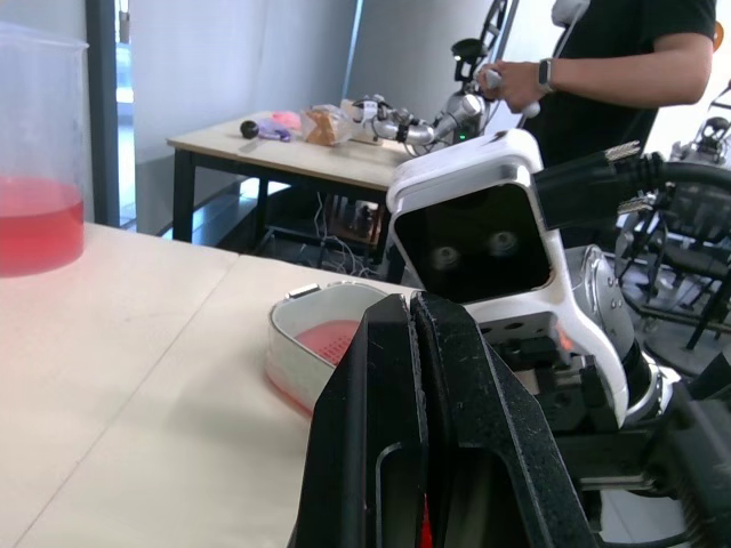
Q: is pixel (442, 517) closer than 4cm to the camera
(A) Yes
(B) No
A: B
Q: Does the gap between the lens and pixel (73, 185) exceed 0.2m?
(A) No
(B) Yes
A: B
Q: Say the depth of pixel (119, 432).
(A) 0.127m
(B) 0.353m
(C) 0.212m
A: B
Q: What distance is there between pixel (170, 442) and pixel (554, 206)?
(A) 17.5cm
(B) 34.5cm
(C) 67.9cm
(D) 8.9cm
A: B
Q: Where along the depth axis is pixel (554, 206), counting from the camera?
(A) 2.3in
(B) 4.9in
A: B
